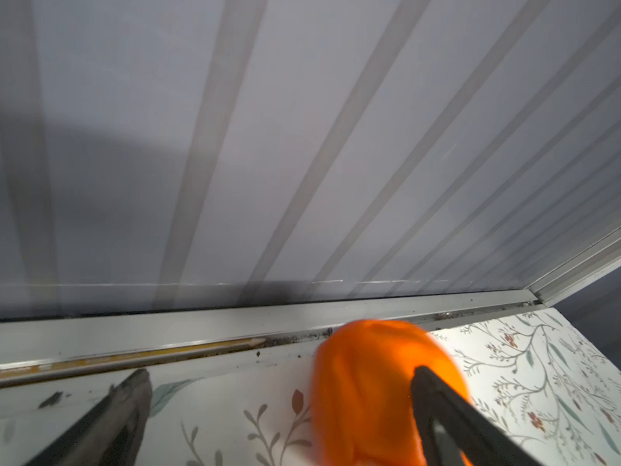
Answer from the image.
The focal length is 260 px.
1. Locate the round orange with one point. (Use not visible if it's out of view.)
(363, 383)
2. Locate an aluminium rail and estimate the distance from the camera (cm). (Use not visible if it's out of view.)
(188, 335), 16 cm
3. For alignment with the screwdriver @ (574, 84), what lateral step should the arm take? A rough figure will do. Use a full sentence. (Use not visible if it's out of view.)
not visible
